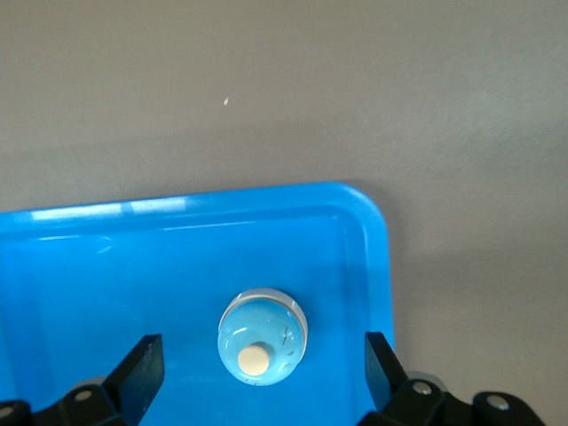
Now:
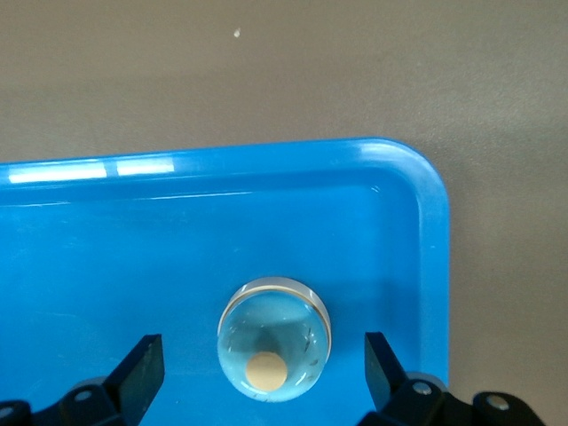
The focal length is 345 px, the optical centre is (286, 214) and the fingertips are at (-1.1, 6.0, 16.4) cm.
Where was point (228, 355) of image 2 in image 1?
[225, 349]
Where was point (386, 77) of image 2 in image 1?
[341, 131]
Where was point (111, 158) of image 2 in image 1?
[128, 202]
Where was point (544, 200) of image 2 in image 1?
[466, 222]
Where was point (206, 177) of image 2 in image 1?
[205, 214]
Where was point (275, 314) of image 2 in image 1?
[261, 317]
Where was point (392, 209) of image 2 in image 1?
[349, 232]
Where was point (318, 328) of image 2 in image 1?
[294, 326]
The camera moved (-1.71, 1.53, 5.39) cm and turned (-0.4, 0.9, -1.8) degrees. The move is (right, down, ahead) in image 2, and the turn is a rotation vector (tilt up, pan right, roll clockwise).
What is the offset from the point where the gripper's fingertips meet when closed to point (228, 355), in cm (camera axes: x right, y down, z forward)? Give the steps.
Match in image 1: (225, 349)
Lens distortion: small, but the parallax is too slight for a reliable depth
Depth by eye: about 17.4 cm
Right of the camera = (x - centre x) * depth / focal length = (228 - 286) * 17.4 / 345 = -2.9 cm
Down from the camera = (y - centre y) * depth / focal length = (355 - 214) * 17.4 / 345 = 7.1 cm
From the fingertips = (right, down, depth) - fingertips = (-2.9, 7.1, 17.4) - (-1.1, 6.0, 16.4) = (-1.8, 1.1, 1.0) cm
Would the fingertips close on that exact spot? maybe
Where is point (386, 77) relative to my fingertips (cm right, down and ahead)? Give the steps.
Match in image 1: (341, 131)
Lens distortion: small
With the camera's turn undone = (341, 131) rotated by (0.4, -0.9, 1.8) degrees = (338, 130)
Parallax in y = 130 - 77 = 53 px
Pixels from centre = 130 - 214 = -84 px
Depth = (focal length * move down - pixels from centre * move ahead) / parallax = (345 * 1.53 - (-84) * 5.39) / 53 = (527.85 - (-452.76)) / 53 = 980.61 / 53 = 18.5 cm
Right of the camera = (x - centre x) * depth / focal length = (386 - 286) * 18.5 / 345 = 5.4 cm
Down from the camera = (y - centre y) * depth / focal length = (77 - 214) * 18.5 / 345 = -7.3 cm
From the fingertips = (right, down, depth) - fingertips = (5.4, -7.3, 18.5) - (-1.1, 6.0, 16.4) = (6.5, -13.3, 2.1) cm
Would the fingertips close on that exact spot? no
